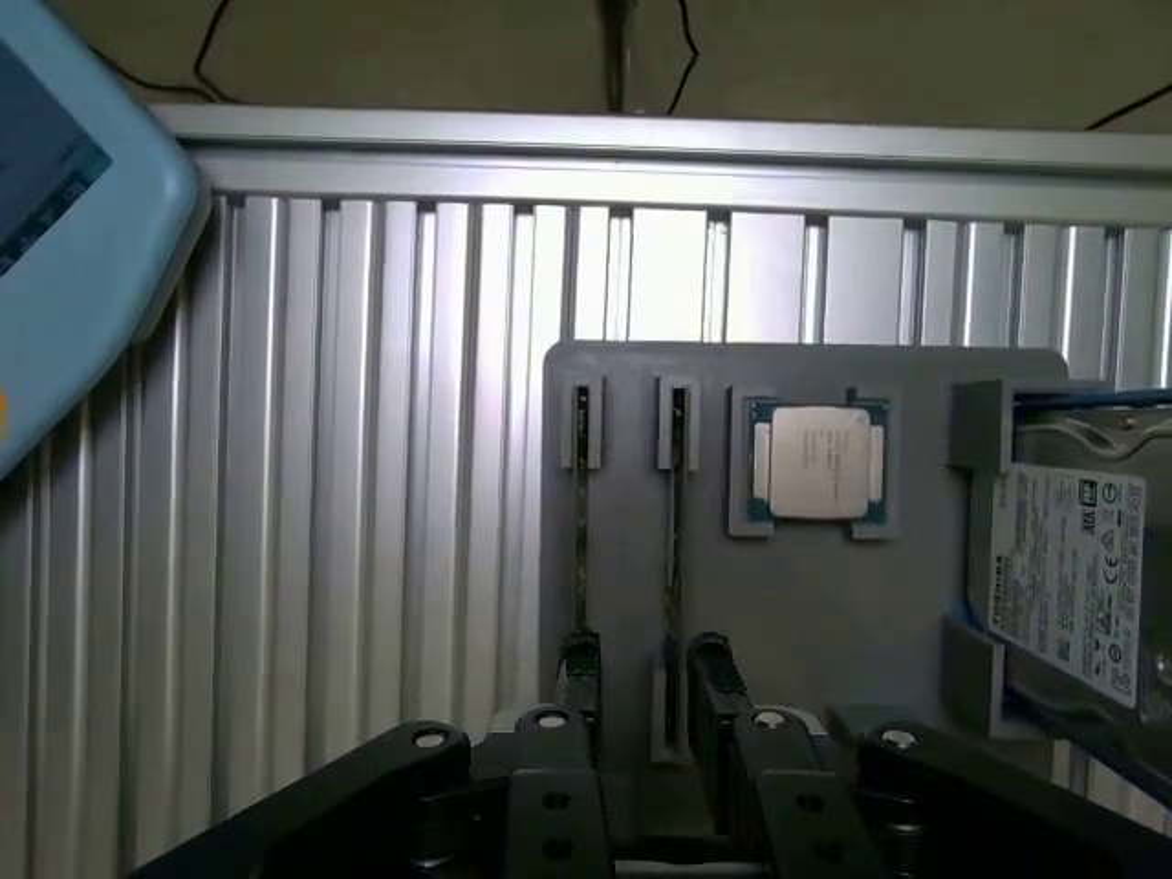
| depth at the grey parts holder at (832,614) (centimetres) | 28.5 |
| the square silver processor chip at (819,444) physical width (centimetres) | 3.8 |
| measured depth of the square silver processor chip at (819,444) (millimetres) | 271 |
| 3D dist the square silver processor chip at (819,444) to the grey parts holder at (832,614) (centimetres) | 7.0 |
